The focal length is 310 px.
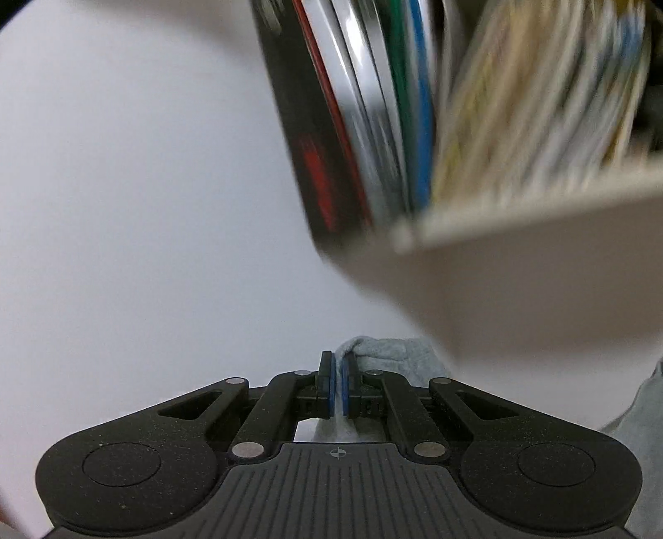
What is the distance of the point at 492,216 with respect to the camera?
23.3cm

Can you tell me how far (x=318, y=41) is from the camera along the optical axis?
9.34 inches

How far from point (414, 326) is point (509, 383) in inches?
8.46

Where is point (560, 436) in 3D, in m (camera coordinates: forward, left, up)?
(0.053, -0.054, -0.038)

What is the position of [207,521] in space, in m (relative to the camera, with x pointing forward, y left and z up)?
(0.038, 0.022, -0.042)

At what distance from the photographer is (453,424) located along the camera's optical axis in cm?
7.3

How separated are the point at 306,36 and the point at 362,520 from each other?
1.150 feet

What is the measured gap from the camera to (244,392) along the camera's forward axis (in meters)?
0.089

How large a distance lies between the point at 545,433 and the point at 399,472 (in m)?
0.038

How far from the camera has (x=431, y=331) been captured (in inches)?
18.42

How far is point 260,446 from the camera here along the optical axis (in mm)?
60

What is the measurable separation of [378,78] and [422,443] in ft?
0.975

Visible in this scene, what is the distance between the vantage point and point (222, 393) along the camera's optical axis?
0.276 ft

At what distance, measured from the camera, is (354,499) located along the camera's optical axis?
0.150 feet

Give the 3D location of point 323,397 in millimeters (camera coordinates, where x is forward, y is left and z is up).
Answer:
(94, 4, -38)

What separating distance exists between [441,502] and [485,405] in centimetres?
4.3

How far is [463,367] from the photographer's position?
19.74 inches
